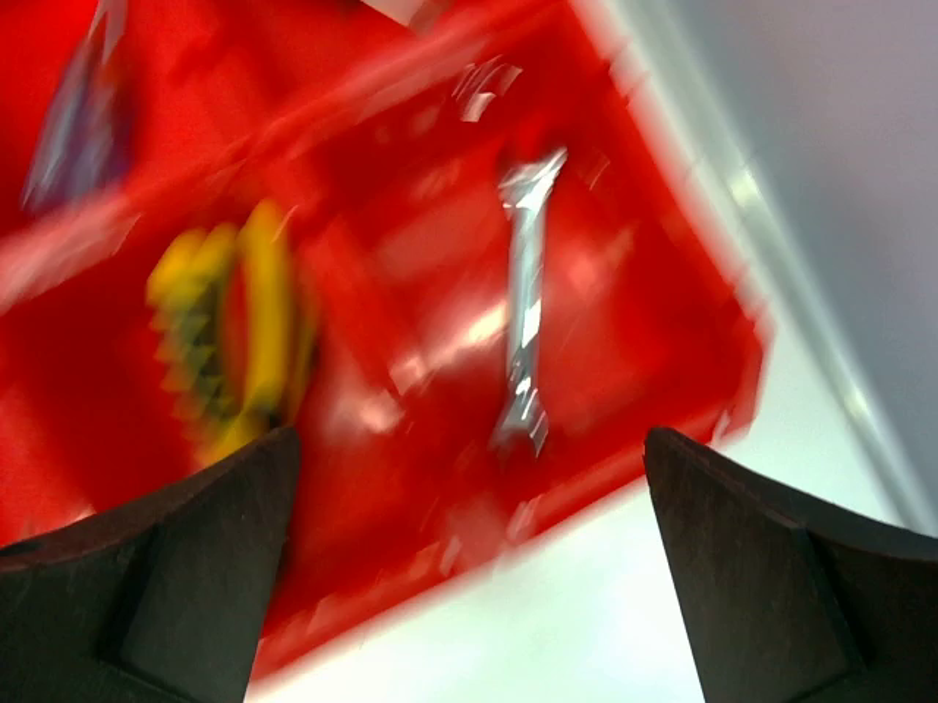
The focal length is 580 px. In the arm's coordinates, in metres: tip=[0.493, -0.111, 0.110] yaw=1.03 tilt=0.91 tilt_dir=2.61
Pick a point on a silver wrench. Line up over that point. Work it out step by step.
Silver wrench: at (525, 186)
Spot straight below the gripper: (474, 423)
Gap right in the picture ≈ 0.025 m
Gap up in the picture ≈ 0.108 m
Picture right, in the arm's axes = (cos(yaw), sin(yaw)) = (cos(1.03), sin(1.03)) = (0.515, 0.857)
Picture up, in the arm's axes = (-sin(yaw), cos(yaw)) = (-0.857, 0.515)
Move = gap right × picture right + gap up × picture up = 0.025 × (0.515, 0.857) + 0.108 × (-0.857, 0.515) = (-0.080, 0.077) m
New position = tip + move = (0.493, -0.111) + (-0.080, 0.077) = (0.413, -0.034) m
Distance to move = √((-0.080)² + 0.077²) = 0.111 m
Lined up to begin with (within 0.02 m)? 0.111 ≥ 0.02, so no
